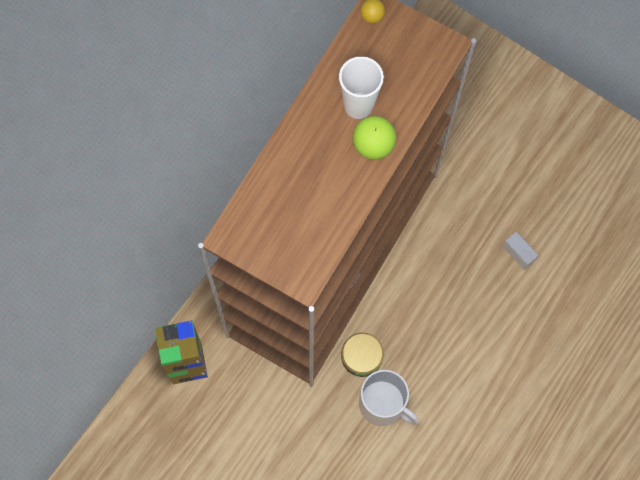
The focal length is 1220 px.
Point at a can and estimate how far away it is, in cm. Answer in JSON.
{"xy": [362, 354], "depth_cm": 242.8}
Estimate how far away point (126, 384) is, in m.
2.443
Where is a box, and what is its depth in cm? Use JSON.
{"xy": [181, 352], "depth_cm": 224.9}
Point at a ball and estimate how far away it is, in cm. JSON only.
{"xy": [372, 11], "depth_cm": 194.2}
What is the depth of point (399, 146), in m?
1.914
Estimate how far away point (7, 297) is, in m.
3.288
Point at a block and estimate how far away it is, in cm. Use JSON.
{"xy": [520, 250], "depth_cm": 248.4}
